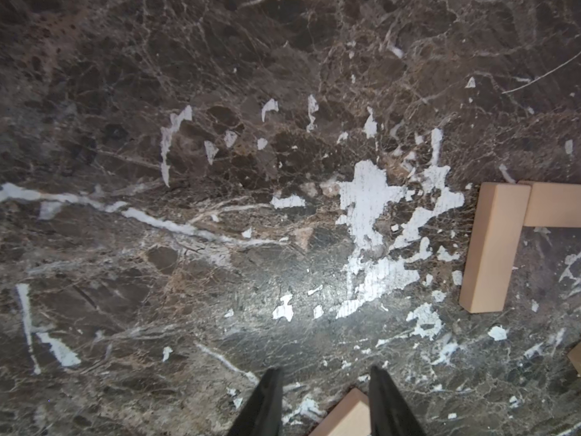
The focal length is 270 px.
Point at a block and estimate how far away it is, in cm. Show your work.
Location: (499, 217)
Edges: (480, 312), (506, 183)
Size in pixels = √((506 - 480)² + (312 - 183)²) = 132 px
Actual size ≈ 8.9 cm
Depth = focal length × actual size / size in pixels = 270 × 8.9 / 132 = 18.2 cm
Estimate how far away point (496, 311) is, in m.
0.22
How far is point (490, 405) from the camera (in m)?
0.25
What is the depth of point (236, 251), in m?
0.17
